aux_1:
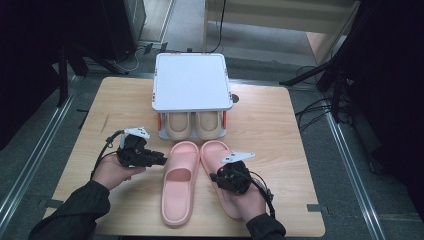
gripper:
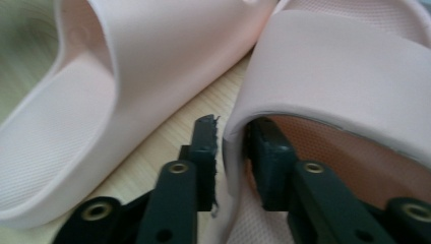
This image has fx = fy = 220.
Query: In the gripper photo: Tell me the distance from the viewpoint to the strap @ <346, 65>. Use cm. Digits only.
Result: 8.3
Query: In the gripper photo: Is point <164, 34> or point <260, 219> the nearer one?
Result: point <260, 219>
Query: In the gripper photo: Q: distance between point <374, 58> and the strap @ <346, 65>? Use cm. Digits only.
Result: 1.6
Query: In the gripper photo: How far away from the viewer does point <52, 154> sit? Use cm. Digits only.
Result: 14.3
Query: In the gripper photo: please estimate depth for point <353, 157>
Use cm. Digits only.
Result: 11.0
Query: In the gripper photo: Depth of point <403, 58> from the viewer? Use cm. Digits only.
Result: 9.2
